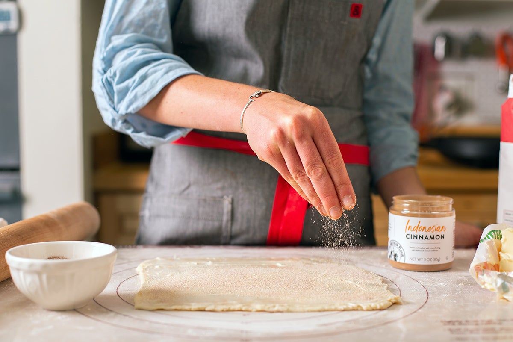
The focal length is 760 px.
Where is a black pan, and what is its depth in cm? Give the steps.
Location: (469, 149)
Endpoints: (421, 143), (497, 154)
Size in the image = sqrt((497 - 421)^2 + (154 - 143)^2) = 77 px
Actual size ≈ 16.5 cm
Depth = focal length * actual size / size in the image = 760 * 16.5 / 77 = 162.9 cm
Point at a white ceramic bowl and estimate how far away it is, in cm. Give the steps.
Location: (61, 272)
Endpoints: (11, 272), (112, 269)
Size in the image = sqrt((112 - 11)^2 + (272 - 269)^2) = 101 px
Actual size ≈ 9.3 cm
Depth = focal length * actual size / size in the image = 760 * 9.3 / 101 = 70.0 cm
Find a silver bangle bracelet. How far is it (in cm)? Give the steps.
Location: (249, 102)
Endpoints: (240, 128), (262, 89)
Size in the image = sqrt((262 - 240)^2 + (128 - 89)^2) = 45 px
Actual size ≈ 4.8 cm
Depth = focal length * actual size / size in the image = 760 * 4.8 / 45 = 81.1 cm
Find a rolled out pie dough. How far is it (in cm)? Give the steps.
Location: (259, 284)
Endpoints: (140, 282), (399, 299)
Size in the image = sqrt((399 - 140)^2 + (299 - 282)^2) = 260 px
Actual size ≈ 26.9 cm
Depth = focal length * actual size / size in the image = 760 * 26.9 / 260 = 78.6 cm
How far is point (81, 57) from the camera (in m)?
1.46
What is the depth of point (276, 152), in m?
0.77
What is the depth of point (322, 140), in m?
0.76
